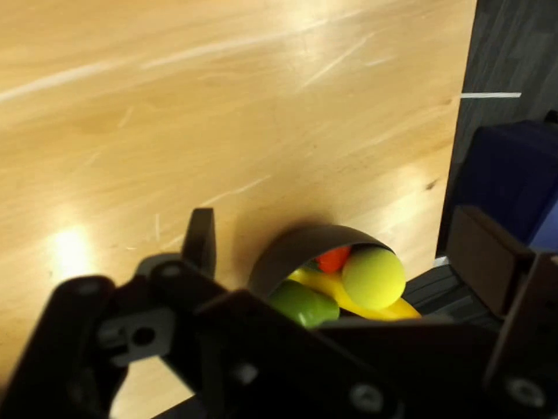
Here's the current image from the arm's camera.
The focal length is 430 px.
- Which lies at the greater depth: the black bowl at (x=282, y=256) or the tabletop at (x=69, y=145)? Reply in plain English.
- Between the black bowl at (x=282, y=256) and the tabletop at (x=69, y=145), the greater distance from the camera belongs to the black bowl.
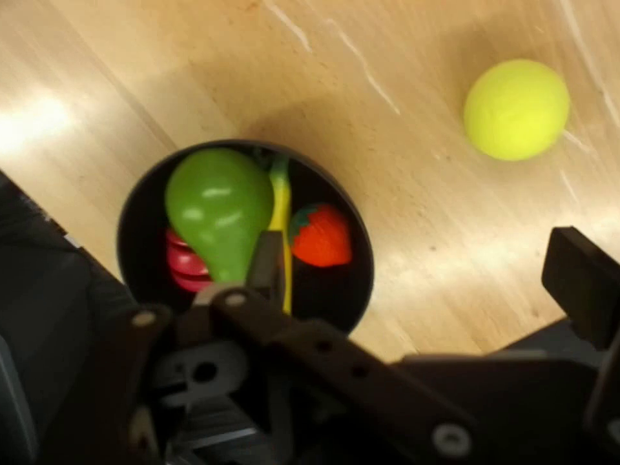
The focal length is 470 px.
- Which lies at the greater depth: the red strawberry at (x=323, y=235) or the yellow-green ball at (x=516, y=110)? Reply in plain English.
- Between the red strawberry at (x=323, y=235) and the yellow-green ball at (x=516, y=110), the greater distance from the camera belongs to the red strawberry.
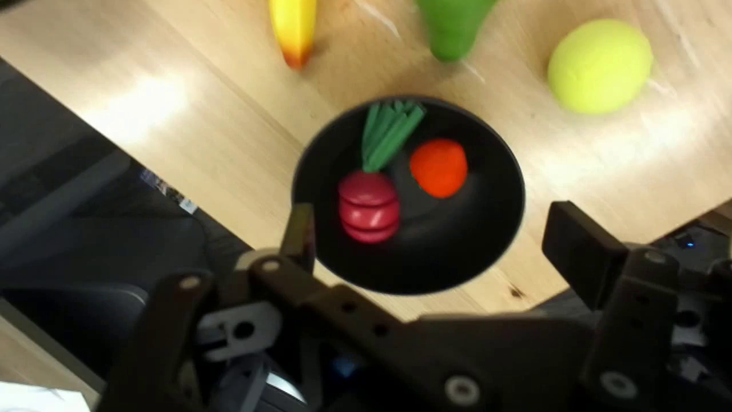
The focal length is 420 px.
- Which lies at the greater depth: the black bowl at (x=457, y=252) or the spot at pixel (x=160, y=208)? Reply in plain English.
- Between the black bowl at (x=457, y=252) and the spot at pixel (x=160, y=208), the greater distance from the camera belongs to the spot at pixel (x=160, y=208).
